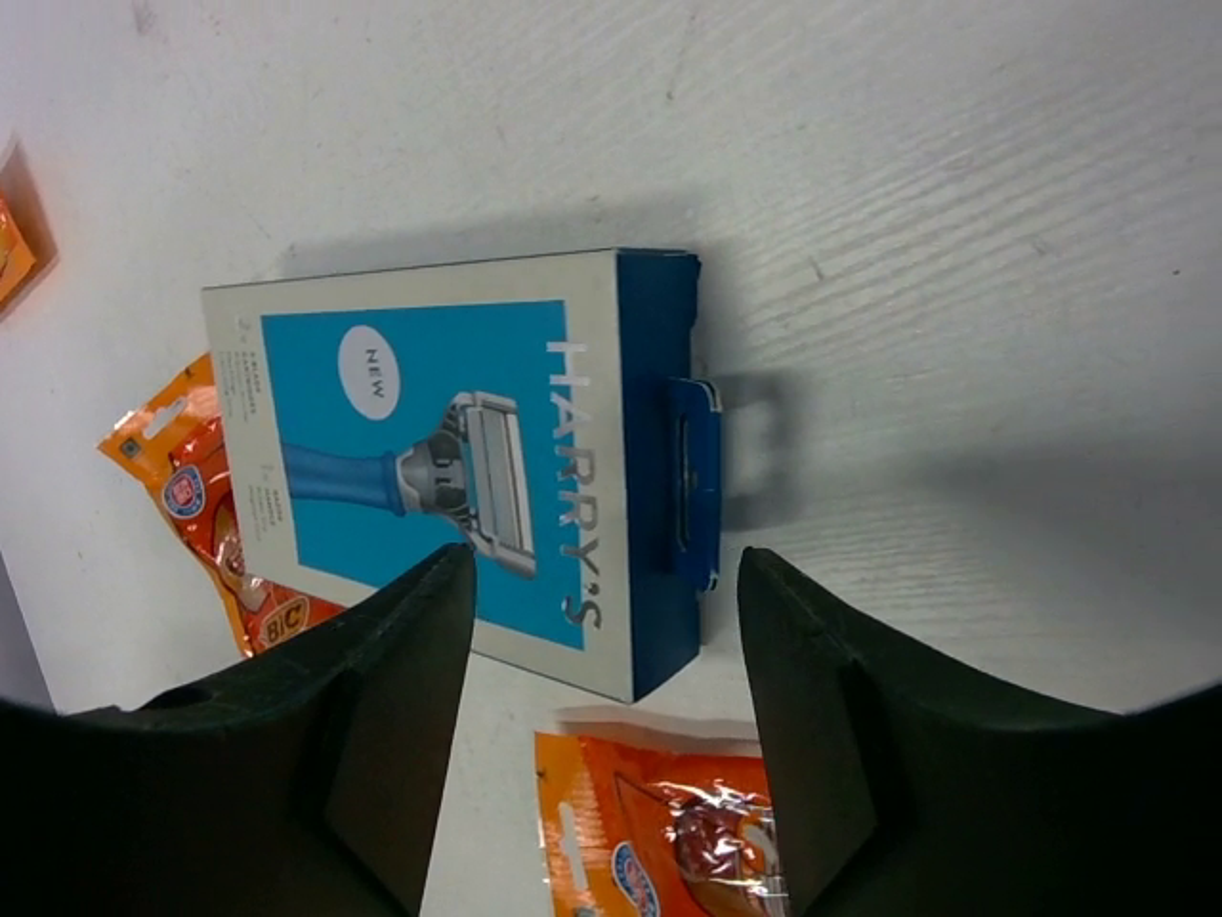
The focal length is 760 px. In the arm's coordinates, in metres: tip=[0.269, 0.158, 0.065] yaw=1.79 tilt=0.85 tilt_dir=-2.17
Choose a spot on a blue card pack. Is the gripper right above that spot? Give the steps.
Blue card pack: at (510, 409)
Where the gripper would land: (699, 496)
Error right in the picture: about -0.047 m
Error up in the picture: about 0.018 m
Picture right, in the arm's axes = (cos(yaw), sin(yaw)) = (cos(1.79), sin(1.79)) = (-0.217, 0.976)
Picture up, in the arm's axes = (-sin(yaw), cos(yaw)) = (-0.976, -0.217)
Move = error right * picture right + error up * picture up = -0.047 * (-0.217, 0.976) + 0.018 * (-0.976, -0.217) = (-0.007, -0.050) m
New position = tip + move = (0.269, 0.158) + (-0.007, -0.050) = (0.262, 0.108) m
Length of the move = sqrt((-0.007)^2 + (-0.050)^2) = 0.050 m
Lined up (within 0.02 m)? 0.050 >= 0.02, so no
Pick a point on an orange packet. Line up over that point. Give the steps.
Orange packet: at (167, 444)
Where the gripper would land: (699, 496)
Error right in the picture: about -0.271 m
Error up in the picture: about -0.031 m (measured parallel to the ground, though from here the point appears above the landing spot)
Picture right, in the arm's axes = (cos(yaw), sin(yaw)) = (cos(1.79), sin(1.79)) = (-0.217, 0.976)
Picture up, in the arm's axes = (-sin(yaw), cos(yaw)) = (-0.976, -0.217)
Move = error right * picture right + error up * picture up = -0.271 * (-0.217, 0.976) + (-0.031) * (-0.976, -0.217) = (0.089, -0.258) m
New position = tip + move = (0.269, 0.158) + (0.089, -0.258) = (0.358, -0.100) m
Length of the move = sqrt(0.089^2 + (-0.258)^2) = 0.273 m
Lined up already (within 0.02 m)? 0.273 >= 0.02, so no
